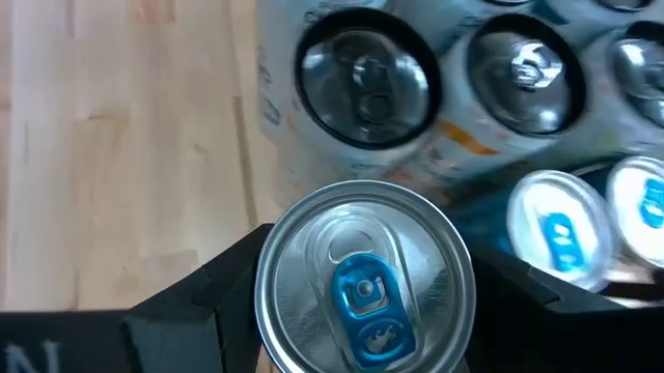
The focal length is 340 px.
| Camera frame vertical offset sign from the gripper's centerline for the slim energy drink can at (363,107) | Up. |
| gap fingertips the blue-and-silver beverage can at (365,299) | 34 millimeters. |
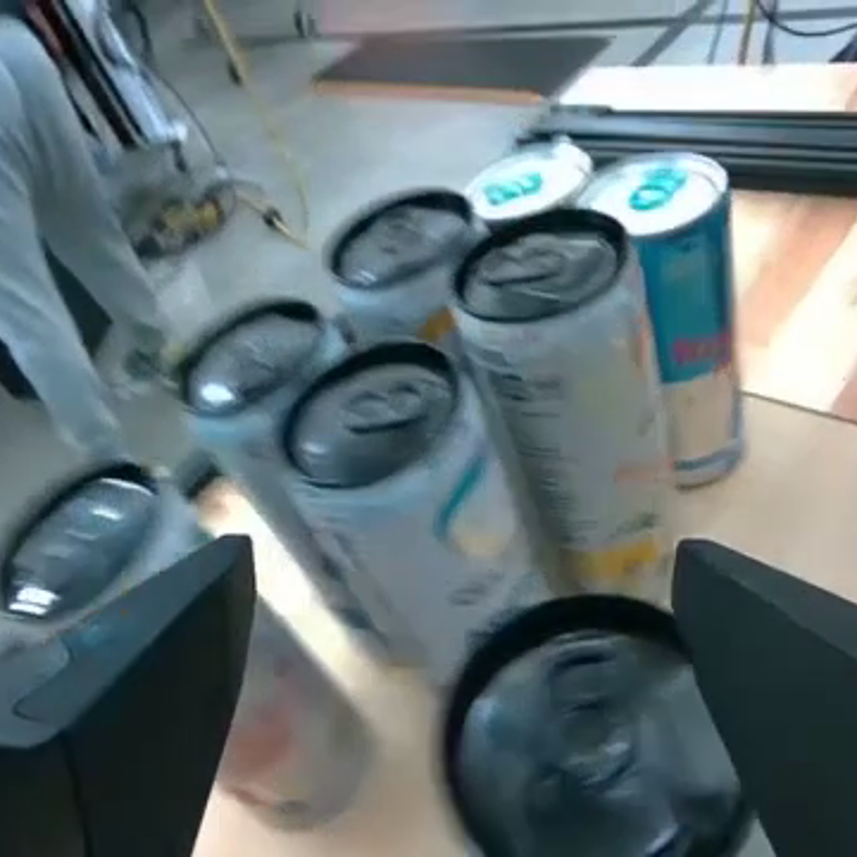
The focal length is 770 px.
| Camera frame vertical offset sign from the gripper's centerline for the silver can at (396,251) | Up. |
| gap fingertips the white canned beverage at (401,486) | 85 millimeters. |
